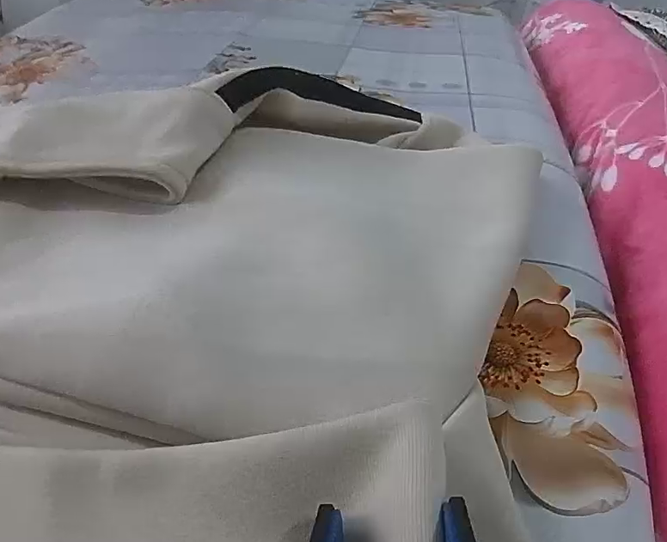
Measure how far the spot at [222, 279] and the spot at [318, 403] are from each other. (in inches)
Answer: Best guess: 2.1 in.
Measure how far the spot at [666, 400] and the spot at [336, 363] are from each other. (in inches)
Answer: Best guess: 5.2 in.
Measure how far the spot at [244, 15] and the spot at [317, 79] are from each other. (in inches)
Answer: Best guess: 11.9 in.
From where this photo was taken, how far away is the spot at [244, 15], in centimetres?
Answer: I'd estimate 50.3 cm.
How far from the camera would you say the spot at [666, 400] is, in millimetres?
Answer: Around 172 mm.
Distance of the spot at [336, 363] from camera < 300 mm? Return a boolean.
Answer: True
